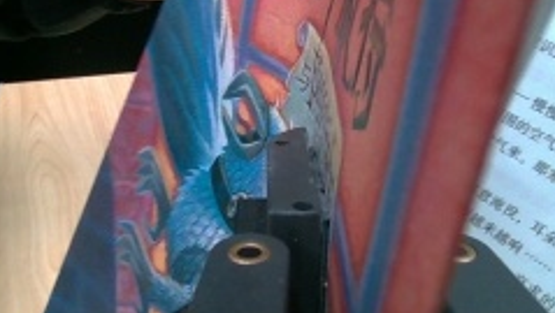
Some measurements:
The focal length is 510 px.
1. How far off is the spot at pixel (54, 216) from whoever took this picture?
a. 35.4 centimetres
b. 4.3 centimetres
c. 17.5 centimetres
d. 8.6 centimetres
a
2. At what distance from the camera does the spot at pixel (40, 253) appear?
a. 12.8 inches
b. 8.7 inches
a
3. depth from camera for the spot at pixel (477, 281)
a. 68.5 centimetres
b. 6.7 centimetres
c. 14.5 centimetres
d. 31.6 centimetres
b
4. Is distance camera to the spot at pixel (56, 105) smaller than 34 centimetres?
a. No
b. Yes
a
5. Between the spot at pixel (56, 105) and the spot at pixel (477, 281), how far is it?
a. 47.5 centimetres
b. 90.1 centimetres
a
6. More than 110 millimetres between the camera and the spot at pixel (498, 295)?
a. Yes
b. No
b
